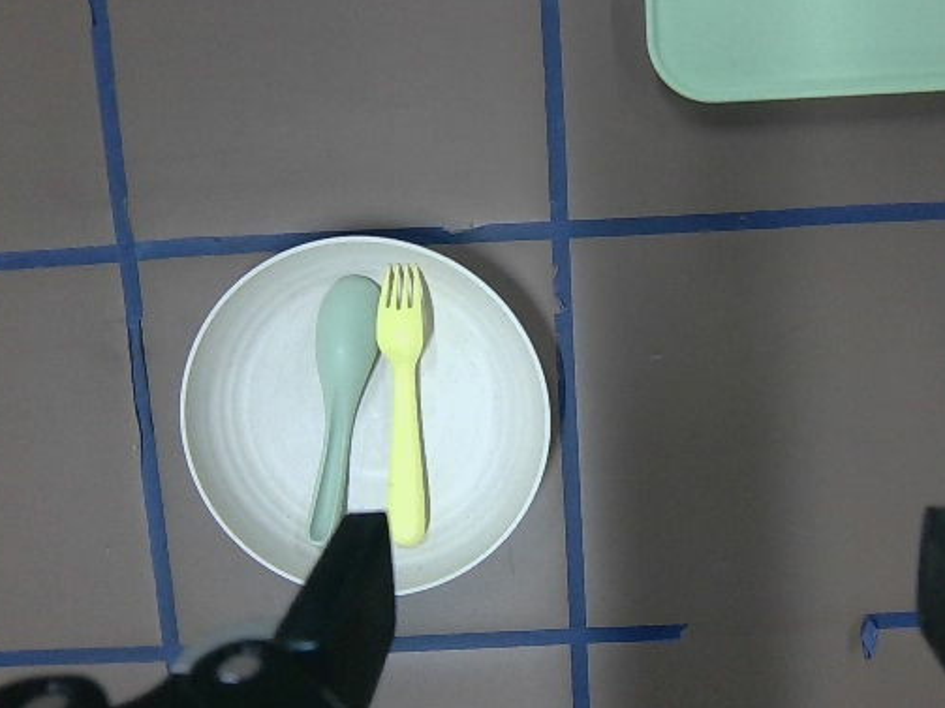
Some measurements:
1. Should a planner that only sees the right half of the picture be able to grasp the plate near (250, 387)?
no
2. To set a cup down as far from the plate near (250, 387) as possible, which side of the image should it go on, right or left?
right
